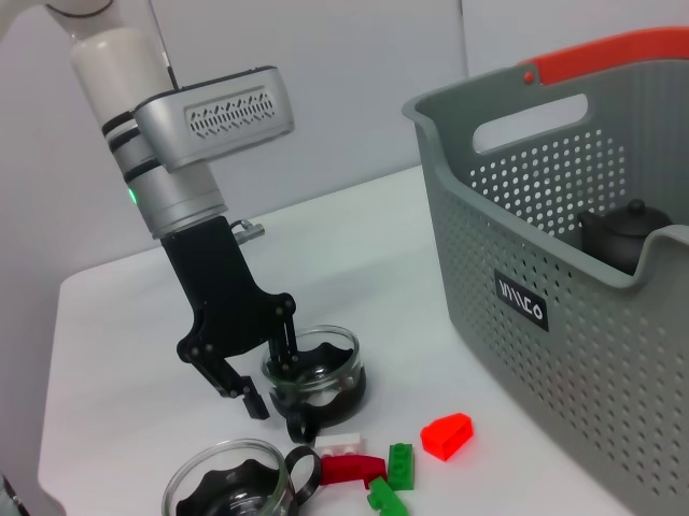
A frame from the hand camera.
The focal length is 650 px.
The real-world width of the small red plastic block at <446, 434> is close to 0.023 m.
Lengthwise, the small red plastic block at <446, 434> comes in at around 0.036 m.
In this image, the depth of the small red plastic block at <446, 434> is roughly 0.447 m.
